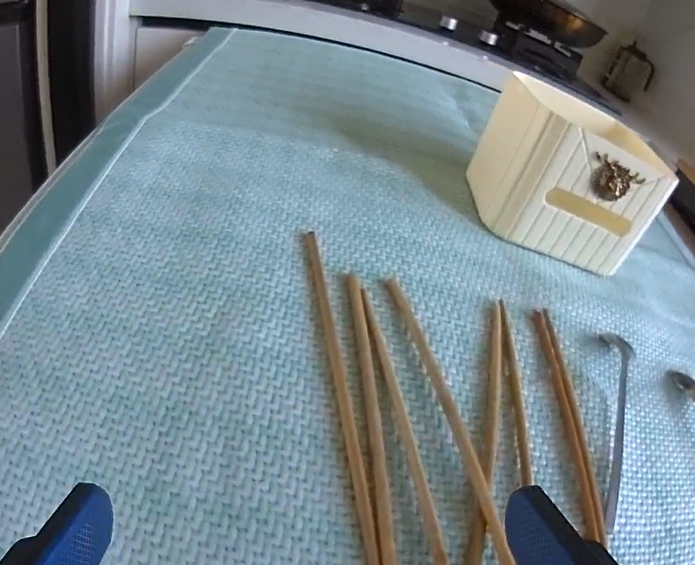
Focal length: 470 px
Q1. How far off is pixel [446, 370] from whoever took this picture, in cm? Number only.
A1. 27.5

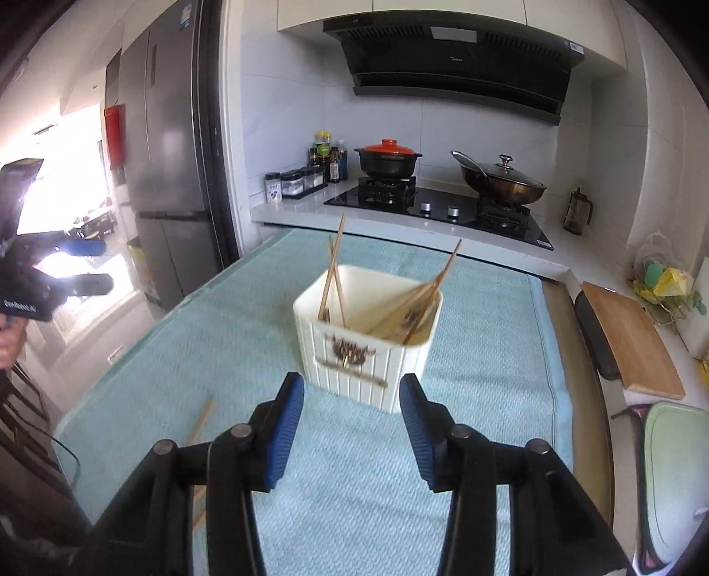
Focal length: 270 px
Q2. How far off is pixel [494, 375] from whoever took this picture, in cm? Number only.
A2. 37.7

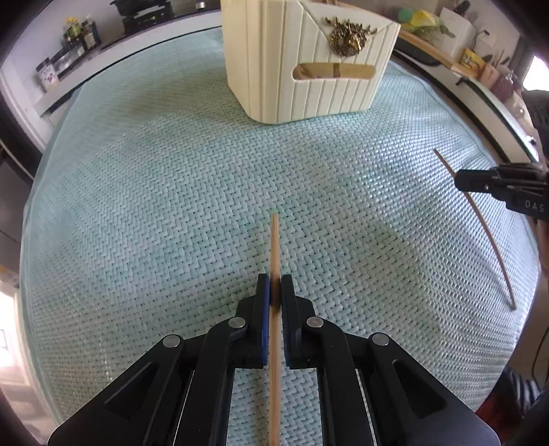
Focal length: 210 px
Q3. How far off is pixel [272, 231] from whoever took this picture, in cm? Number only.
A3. 14.1

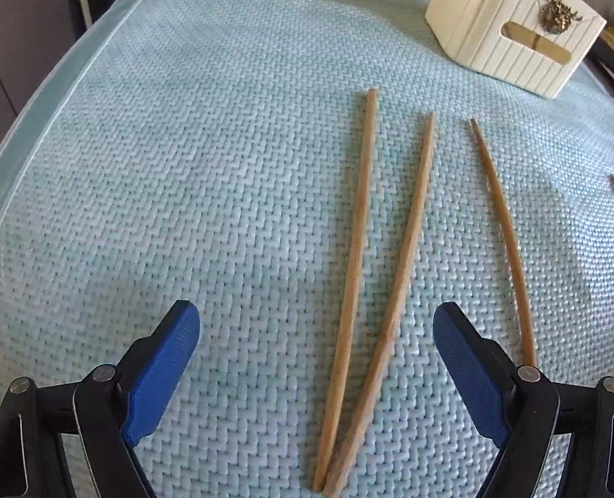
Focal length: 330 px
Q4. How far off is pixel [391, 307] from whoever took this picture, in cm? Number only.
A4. 14.5

